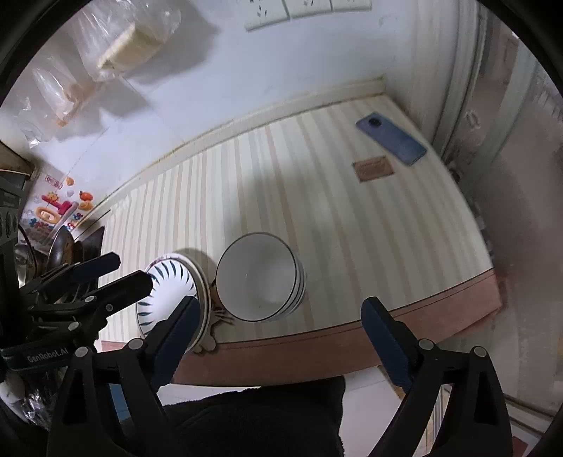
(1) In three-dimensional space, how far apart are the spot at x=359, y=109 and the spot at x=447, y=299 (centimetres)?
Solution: 45.1cm.
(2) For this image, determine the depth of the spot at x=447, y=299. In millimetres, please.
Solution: 260mm.
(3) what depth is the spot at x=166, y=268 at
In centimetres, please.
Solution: 39.8cm.
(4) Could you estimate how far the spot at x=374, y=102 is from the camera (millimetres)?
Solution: 427mm.
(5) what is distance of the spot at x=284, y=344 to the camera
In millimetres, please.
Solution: 318mm.
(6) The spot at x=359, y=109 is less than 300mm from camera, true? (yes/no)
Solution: No.
